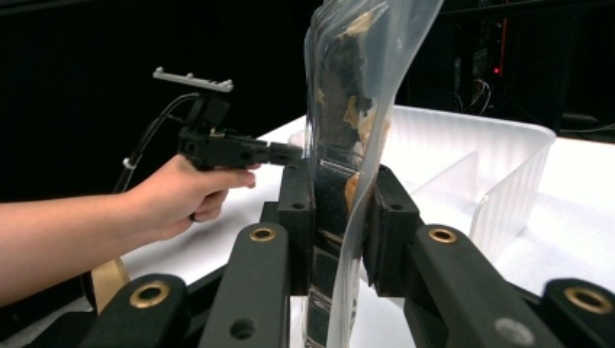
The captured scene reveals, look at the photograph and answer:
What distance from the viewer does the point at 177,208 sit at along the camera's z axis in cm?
33.1

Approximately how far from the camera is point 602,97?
5.116ft

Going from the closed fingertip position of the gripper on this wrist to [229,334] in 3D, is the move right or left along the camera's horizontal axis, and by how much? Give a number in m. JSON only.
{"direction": "left", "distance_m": 0.020}

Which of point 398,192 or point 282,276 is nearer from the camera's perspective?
point 282,276

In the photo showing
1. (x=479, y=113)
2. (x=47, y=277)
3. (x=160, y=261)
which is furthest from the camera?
(x=479, y=113)

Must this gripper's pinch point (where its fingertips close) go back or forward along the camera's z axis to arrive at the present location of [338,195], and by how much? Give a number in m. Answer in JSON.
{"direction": "back", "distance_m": 0.024}

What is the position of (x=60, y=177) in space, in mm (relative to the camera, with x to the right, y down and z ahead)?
(-739, 12, 936)

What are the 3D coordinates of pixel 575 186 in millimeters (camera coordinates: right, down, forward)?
(282, 13, 329)

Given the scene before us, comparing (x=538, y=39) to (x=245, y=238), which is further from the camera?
(x=538, y=39)

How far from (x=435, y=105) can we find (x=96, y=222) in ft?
5.523

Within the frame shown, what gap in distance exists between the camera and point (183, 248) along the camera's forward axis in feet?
1.270

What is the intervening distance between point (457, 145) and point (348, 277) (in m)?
0.291

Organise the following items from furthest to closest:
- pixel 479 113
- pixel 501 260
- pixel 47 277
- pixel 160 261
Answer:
1. pixel 479 113
2. pixel 160 261
3. pixel 47 277
4. pixel 501 260

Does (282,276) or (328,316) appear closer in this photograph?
(282,276)

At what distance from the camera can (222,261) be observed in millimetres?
351

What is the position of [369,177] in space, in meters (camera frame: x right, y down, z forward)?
(0.017, 0.001, 0.084)

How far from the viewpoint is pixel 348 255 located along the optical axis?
88 millimetres

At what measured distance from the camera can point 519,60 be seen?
1.649 metres

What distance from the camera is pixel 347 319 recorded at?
100mm

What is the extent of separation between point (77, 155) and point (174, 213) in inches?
33.16

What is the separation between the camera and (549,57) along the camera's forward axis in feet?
4.617

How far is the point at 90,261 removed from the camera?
1.084 feet

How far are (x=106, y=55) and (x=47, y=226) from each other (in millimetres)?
852

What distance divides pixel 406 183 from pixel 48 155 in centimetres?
101.0

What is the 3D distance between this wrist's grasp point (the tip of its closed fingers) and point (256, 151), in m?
0.245

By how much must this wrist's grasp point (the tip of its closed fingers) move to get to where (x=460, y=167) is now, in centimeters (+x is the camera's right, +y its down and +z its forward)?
(13.9, -1.3, 19.0)

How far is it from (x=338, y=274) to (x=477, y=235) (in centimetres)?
17.9
